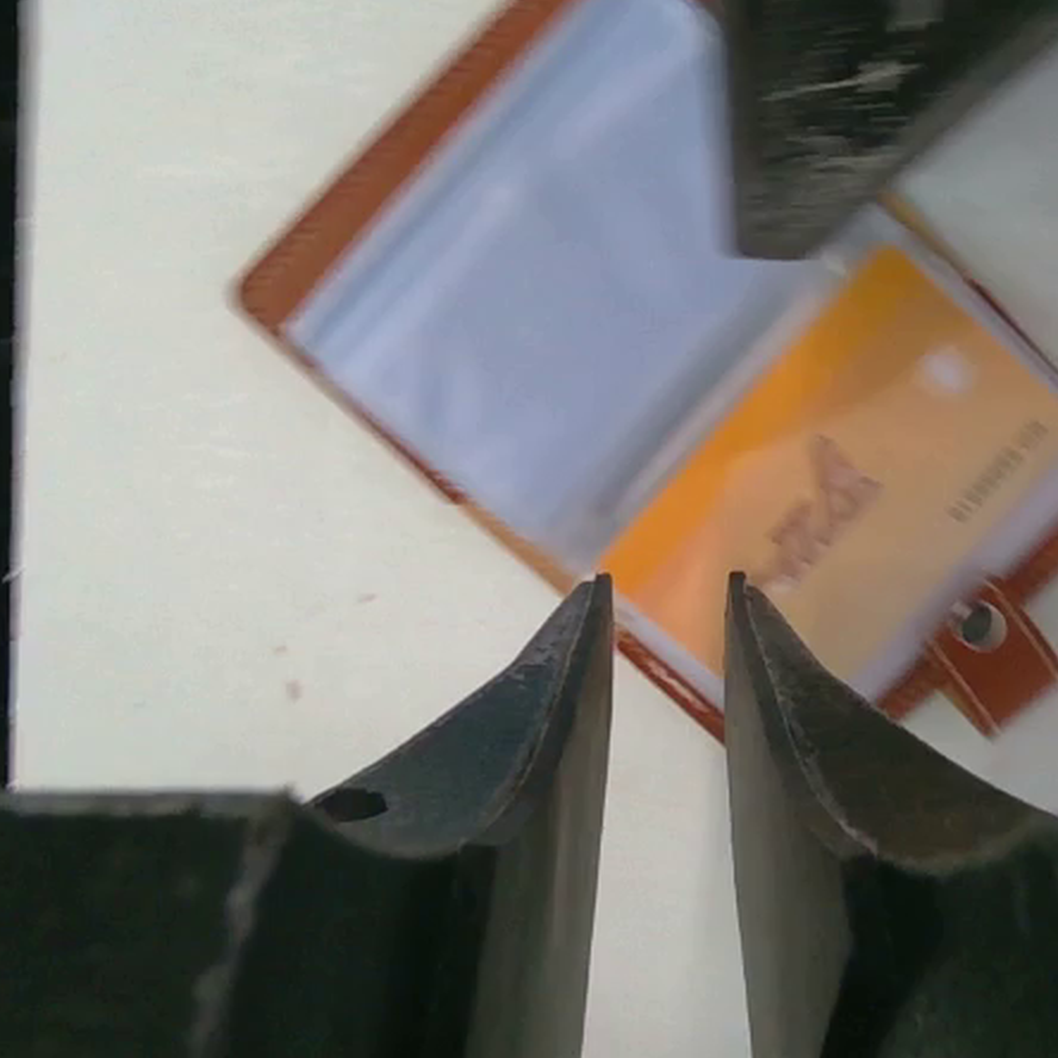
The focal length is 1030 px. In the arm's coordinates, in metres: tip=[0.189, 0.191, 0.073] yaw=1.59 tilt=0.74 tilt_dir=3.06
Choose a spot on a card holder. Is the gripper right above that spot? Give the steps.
Card holder: pixel (635, 387)
Where the gripper would land: (639, 531)
Error right in the image ~ 0.000 m
Error up in the image ~ 0.028 m
Image right, in the arm's axes = (cos(yaw), sin(yaw)) = (cos(1.59), sin(1.59)) = (-0.019, 1.000)
Image up, in the arm's axes = (-sin(yaw), cos(yaw)) = (-1.000, -0.019)
Move = error right * image right + error up * image up = 0.000 * (-0.019, 1.000) + 0.028 * (-1.000, -0.019) = (-0.028, -0.001) m
Goal = tip + move = (0.189, 0.191) + (-0.028, -0.001) = (0.161, 0.190) m
Length of the move = sqrt((-0.028)**2 + (-0.001)**2) = 0.028 m
Lined up (within 0.02 m)? 0.028 >= 0.02, so no
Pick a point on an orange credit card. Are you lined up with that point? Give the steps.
Orange credit card: pixel (894, 434)
Where the gripper would land: (639, 531)
Error right in the image ~ 0.049 m
Error up in the image ~ 0.019 m
Image right, in the arm's axes = (cos(yaw), sin(yaw)) = (cos(1.59), sin(1.59)) = (-0.019, 1.000)
Image up, in the arm's axes = (-sin(yaw), cos(yaw)) = (-1.000, -0.019)
Move = error right * image right + error up * image up = 0.049 * (-0.019, 1.000) + 0.019 * (-1.000, -0.019) = (-0.020, 0.049) m
Goal = tip + move = (0.189, 0.191) + (-0.020, 0.049) = (0.169, 0.240) m
Length of the move = sqrt((-0.020)**2 + 0.049**2) = 0.053 m
Lined up (within 0.02 m)? 0.053 >= 0.02, so no
